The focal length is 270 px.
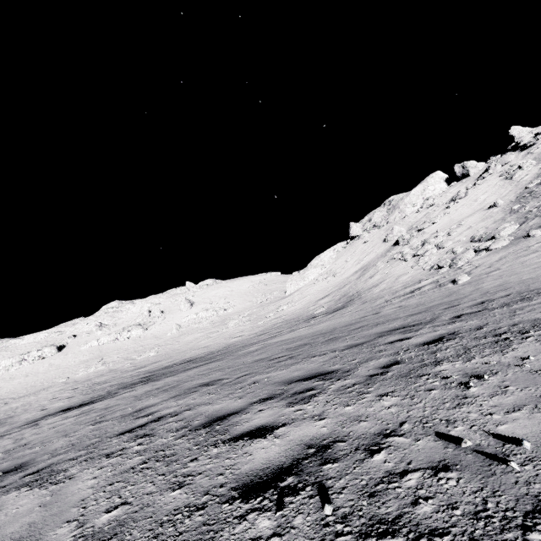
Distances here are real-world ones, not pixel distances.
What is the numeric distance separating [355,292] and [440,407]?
90.5 ft

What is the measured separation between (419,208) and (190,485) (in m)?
45.1

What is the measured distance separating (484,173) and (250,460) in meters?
40.7

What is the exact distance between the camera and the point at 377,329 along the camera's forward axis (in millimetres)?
8797

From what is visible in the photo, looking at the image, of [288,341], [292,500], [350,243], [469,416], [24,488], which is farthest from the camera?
[350,243]

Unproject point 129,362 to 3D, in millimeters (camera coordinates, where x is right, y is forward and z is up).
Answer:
(-20130, 38688, -13117)

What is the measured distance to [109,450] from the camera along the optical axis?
4.15m

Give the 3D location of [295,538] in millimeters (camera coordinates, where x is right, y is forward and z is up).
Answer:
(137, 1487, -1476)

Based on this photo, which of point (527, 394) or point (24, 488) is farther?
point (24, 488)

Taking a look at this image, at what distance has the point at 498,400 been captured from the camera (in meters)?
2.30

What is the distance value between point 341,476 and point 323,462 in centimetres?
26

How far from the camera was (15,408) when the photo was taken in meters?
28.3

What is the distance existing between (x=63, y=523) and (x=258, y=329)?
103 feet

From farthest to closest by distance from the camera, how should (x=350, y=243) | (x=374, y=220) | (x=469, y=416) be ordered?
(x=350, y=243), (x=374, y=220), (x=469, y=416)

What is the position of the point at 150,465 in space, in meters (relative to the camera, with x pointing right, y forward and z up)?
(-1.39, 3.12, -2.25)

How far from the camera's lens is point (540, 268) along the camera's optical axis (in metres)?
11.1

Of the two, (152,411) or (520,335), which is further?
(152,411)

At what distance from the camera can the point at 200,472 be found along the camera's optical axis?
8.48ft

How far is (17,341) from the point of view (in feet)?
196

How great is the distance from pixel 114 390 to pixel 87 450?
16.8 metres

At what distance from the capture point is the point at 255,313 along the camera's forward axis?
44.9m

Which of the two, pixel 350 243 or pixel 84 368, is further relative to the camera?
pixel 350 243

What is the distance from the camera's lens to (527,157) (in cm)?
2761
